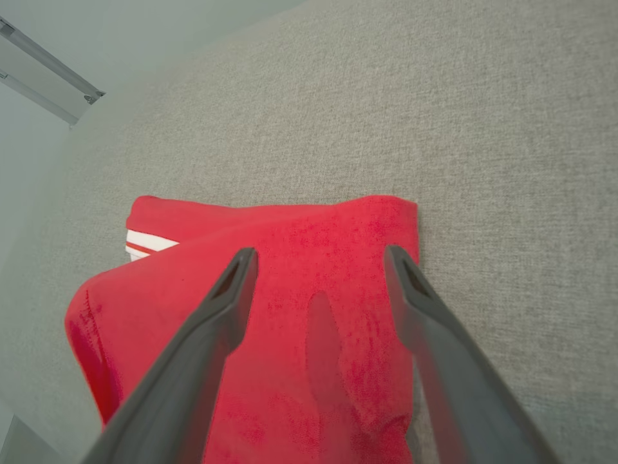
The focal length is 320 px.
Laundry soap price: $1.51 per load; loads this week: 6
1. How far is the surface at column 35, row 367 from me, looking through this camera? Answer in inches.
12 inches.
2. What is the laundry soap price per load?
The laundry soap costs $1.51 per load.
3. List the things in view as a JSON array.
["red cloth", "grey fabric surface", "gripper fingers"]
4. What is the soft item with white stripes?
A folded red cloth, perhaps a garment
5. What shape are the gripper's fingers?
Long and narrow
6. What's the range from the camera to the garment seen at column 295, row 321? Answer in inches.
6 inches.
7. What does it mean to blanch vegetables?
Boil briefly, then chill in ice water
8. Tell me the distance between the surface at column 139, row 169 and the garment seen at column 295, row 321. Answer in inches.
11 inches.
